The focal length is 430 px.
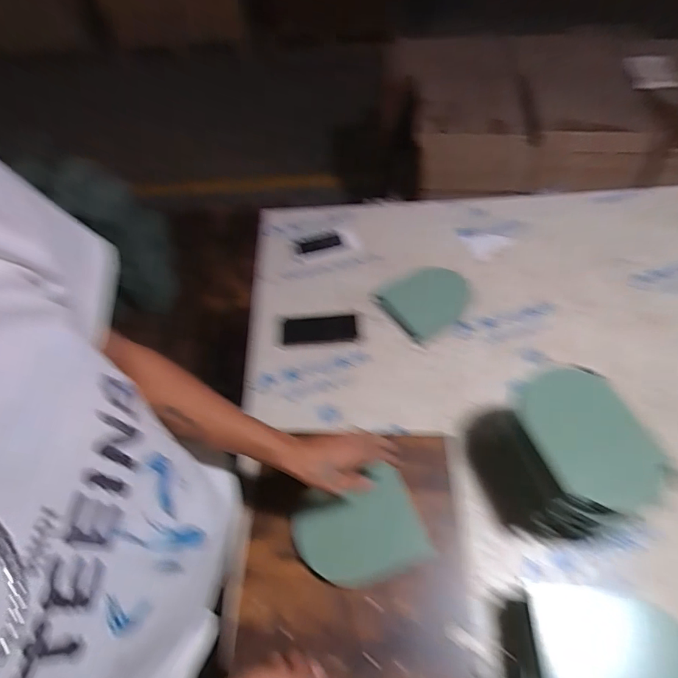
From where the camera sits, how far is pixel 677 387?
2.435 feet

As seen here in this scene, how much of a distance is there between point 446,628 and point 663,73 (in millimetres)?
1763

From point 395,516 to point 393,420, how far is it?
0.537 feet

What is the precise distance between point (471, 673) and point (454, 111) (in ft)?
4.952

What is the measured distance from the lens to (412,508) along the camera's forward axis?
62.6cm

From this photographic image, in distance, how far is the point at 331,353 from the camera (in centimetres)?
82.5

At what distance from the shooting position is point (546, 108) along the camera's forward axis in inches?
52.88

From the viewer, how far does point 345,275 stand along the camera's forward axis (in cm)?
95.0

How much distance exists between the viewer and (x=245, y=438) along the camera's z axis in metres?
0.507

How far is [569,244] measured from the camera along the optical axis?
976 millimetres

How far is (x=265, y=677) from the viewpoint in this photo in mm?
417

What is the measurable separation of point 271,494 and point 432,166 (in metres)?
1.257

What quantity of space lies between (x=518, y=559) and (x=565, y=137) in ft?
4.084

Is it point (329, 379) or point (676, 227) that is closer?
point (329, 379)

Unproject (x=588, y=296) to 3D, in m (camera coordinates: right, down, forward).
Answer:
(0.511, -0.086, 0.891)

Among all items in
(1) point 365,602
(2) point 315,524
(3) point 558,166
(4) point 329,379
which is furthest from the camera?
(3) point 558,166

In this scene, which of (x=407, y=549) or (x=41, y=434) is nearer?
(x=41, y=434)

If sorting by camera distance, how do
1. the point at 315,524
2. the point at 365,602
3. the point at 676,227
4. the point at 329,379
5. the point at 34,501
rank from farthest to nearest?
the point at 676,227 → the point at 329,379 → the point at 315,524 → the point at 365,602 → the point at 34,501

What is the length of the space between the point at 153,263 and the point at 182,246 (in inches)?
7.18

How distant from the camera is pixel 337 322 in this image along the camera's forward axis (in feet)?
2.821

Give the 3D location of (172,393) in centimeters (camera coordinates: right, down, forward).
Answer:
(-18.8, 6.2, 47.2)

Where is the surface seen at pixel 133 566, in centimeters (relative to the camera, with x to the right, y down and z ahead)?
(-13.6, 15.1, 27.3)

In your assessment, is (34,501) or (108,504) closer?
(34,501)
